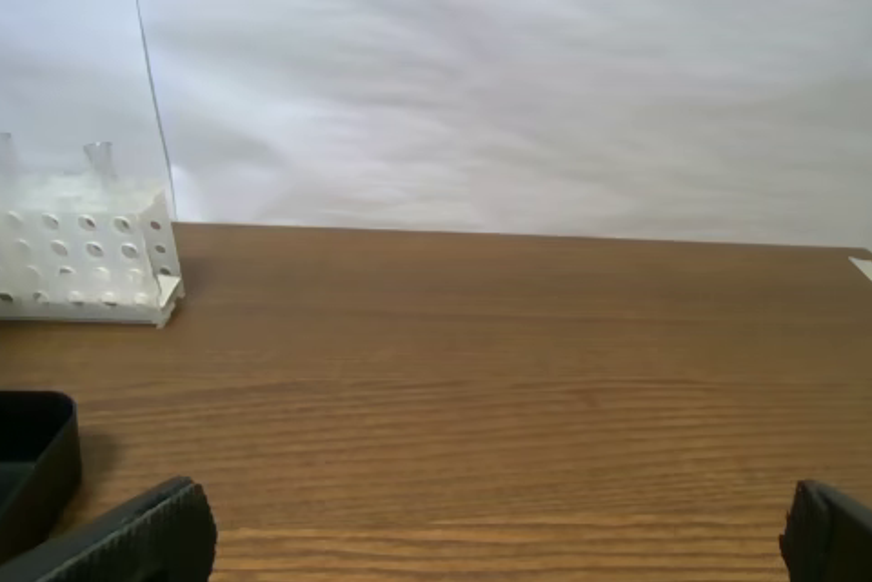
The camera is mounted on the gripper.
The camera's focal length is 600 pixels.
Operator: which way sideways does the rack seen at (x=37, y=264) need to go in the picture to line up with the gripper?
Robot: right
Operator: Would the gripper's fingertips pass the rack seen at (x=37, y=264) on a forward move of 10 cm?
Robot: Nope
